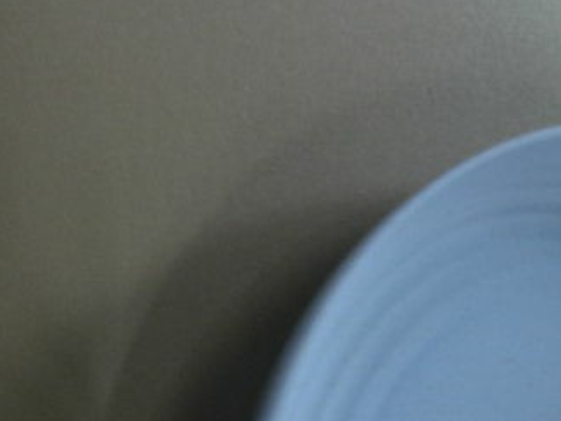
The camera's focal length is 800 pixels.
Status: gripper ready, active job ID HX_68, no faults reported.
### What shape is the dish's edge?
The visible edge is smoothly curved, as if part of a circle.

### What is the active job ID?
HX_68

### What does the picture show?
A pale blue, plate-like dish with ring-shaped ridges is partly in view at the lower right, casting a shadow on a plain grey-brown surface.

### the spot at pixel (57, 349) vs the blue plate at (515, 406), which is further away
The blue plate at (515, 406)

